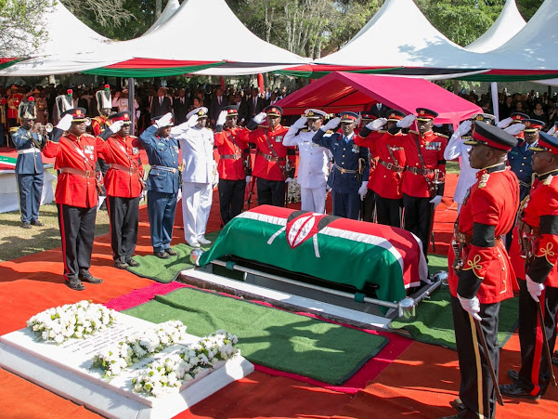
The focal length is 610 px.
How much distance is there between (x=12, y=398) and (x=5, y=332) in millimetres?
1222

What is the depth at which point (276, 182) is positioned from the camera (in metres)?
8.36

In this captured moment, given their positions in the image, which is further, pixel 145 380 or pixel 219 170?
pixel 219 170

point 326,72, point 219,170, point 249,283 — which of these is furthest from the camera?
point 326,72

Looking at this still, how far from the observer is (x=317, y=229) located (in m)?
6.11

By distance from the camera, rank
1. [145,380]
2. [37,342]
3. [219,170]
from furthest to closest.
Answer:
1. [219,170]
2. [37,342]
3. [145,380]

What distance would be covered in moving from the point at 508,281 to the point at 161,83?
75.1 feet

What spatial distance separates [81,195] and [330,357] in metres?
3.16

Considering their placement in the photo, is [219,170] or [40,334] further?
[219,170]

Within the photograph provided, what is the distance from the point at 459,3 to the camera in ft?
98.1

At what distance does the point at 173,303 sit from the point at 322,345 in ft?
5.41

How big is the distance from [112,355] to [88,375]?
8.4 inches

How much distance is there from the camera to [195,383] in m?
4.17

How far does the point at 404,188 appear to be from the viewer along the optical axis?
733 cm

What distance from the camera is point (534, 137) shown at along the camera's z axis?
7.10 meters

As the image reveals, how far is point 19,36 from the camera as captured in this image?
1135cm

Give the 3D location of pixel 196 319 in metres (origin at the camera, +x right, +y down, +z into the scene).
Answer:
(-0.76, 1.01, 5.59)

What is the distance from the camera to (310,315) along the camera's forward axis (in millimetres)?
5737

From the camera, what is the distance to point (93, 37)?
15.1m

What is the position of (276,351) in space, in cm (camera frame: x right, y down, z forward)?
(-2, 115, 492)

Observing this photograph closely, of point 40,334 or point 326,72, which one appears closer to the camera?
point 40,334

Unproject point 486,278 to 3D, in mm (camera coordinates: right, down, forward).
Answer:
(1260, 418, 3683)

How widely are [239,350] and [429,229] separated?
379 centimetres
